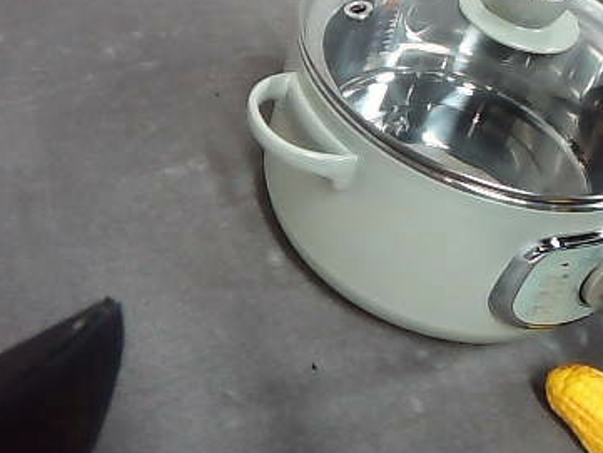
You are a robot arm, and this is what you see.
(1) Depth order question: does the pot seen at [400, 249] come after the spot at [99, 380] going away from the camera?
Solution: Yes
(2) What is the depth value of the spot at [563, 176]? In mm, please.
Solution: Around 505 mm
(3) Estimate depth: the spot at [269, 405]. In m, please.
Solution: Around 0.415 m
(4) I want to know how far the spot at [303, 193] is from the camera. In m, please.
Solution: Around 0.423 m
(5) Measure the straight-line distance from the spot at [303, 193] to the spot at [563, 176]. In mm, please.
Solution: Around 197 mm
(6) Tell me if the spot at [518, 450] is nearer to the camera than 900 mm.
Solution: Yes
